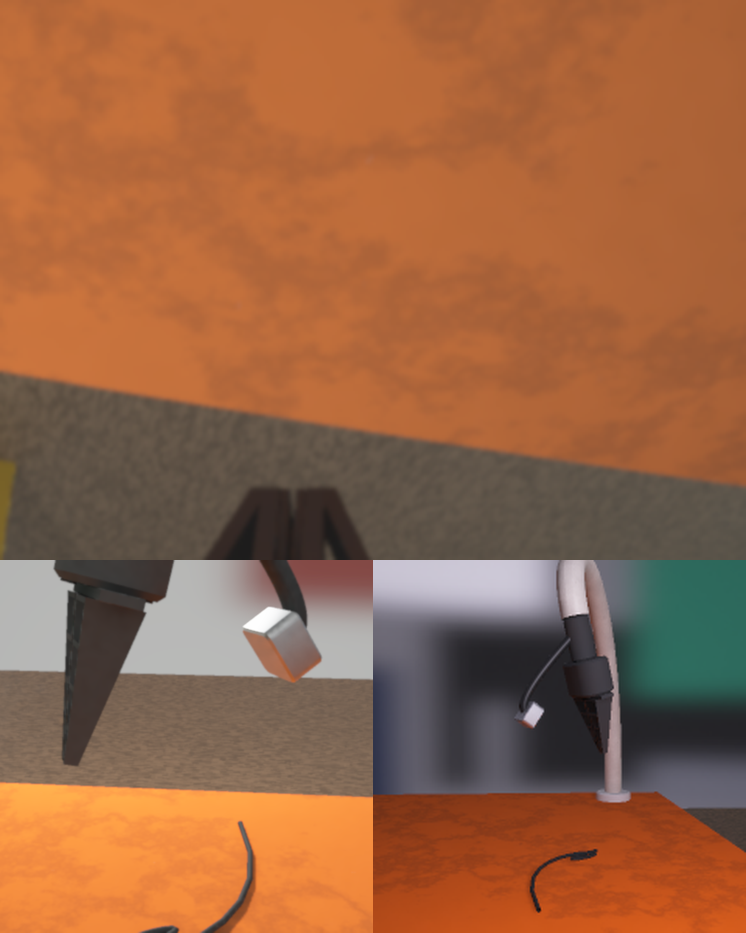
**Question:** Let me know the depth of the spot at (x=466, y=55). (Unit: meters) Use a full sentence.
**Answer:** The spot at (x=466, y=55) has a depth from the camera of 0.262 m.

**Question:** I'd like the distance from the camera to the spot at (x=659, y=405). (Unit: meters) Use a full sentence.
**Answer:** The distance from the camera to the spot at (x=659, y=405) is 0.435 m.

**Question:** Do you think the spot at (x=529, y=81) or the spot at (x=113, y=264) is closer to the camera? Use a full sentence.
**Answer:** In the depth comparison of the spot at (x=529, y=81) and the spot at (x=113, y=264), the closer one is the spot at (x=529, y=81).

**Question:** Please compute the straight-line distance between the spot at (x=177, y=418) and the spot at (x=180, y=441). (Unit: meters) Use a full sentence.
**Answer:** The distance separating the spot at (x=177, y=418) and the spot at (x=180, y=441) is roughly 0.120 m.

**Question:** How far does the spot at (x=293, y=364) lie from the point of view of this shot? (Unit: meters) Use a full sentence.
**Answer:** From the lens, the spot at (x=293, y=364) is about 0.384 m away.

